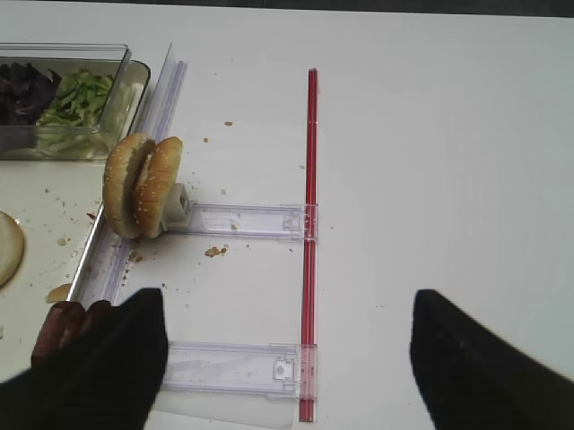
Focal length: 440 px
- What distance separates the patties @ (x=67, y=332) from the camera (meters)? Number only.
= 0.282
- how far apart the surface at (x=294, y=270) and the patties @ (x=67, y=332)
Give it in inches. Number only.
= 7.0
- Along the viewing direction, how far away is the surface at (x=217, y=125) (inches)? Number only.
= 19.2
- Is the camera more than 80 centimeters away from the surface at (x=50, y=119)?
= No.
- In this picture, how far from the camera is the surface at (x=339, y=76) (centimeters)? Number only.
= 54.3
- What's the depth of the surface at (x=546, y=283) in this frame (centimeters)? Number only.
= 37.5
